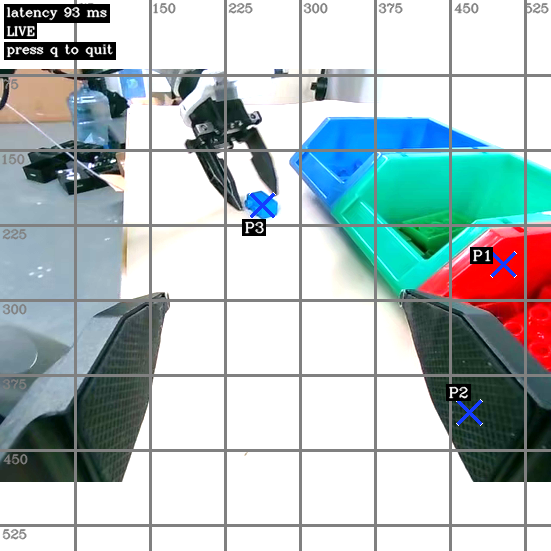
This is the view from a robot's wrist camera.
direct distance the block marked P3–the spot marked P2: 0.290 m
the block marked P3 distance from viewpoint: 0.339 m
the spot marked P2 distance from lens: 0.071 m
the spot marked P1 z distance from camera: 0.205 m
